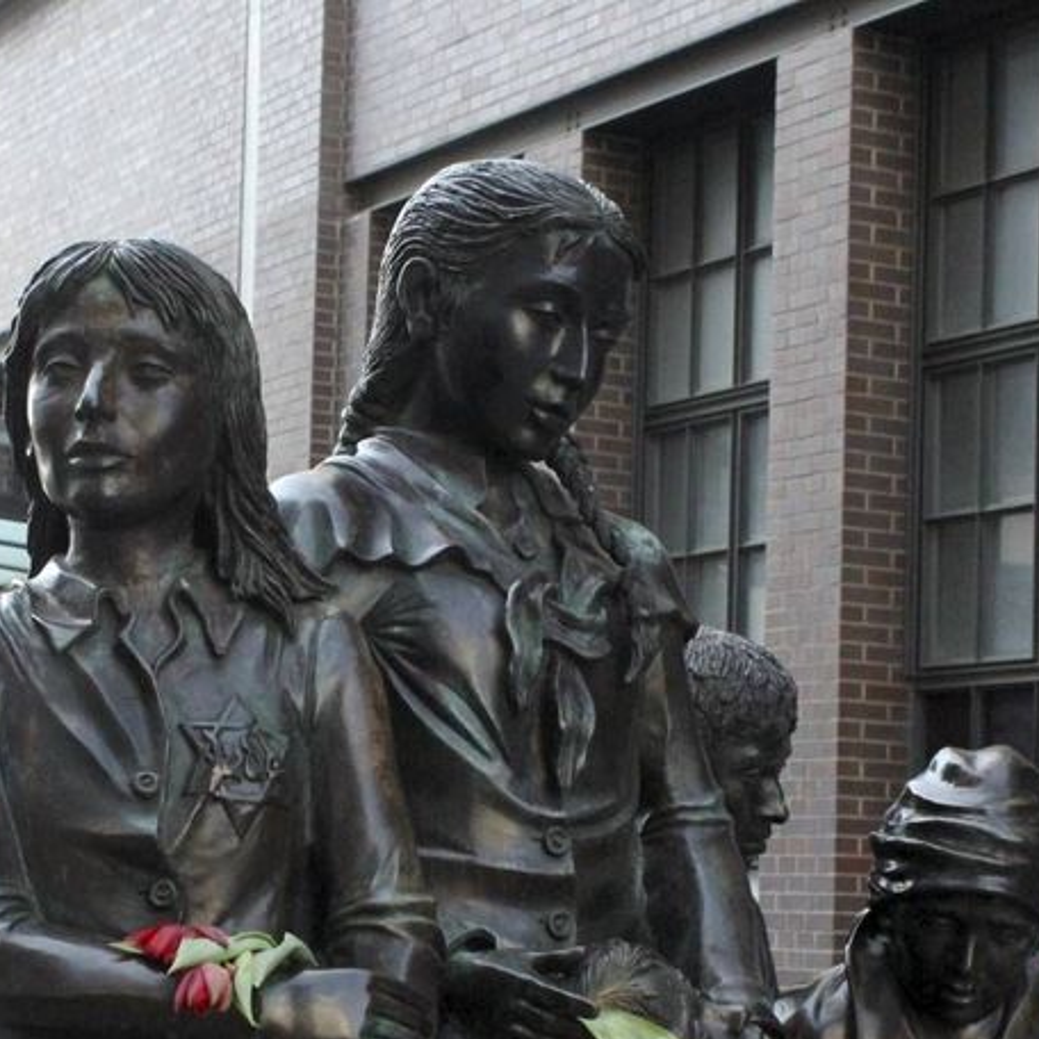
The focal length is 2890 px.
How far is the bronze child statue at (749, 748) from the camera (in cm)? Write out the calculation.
Edges: (696, 631), (758, 864)
Actual size ≈ 38.3 cm
Apparent size = √((758 - 696)² + (864 - 631)²) = 241 px
Depth = focal length · actual size / apparent size = 2890 · 38.3 / 241 = 459.3 cm
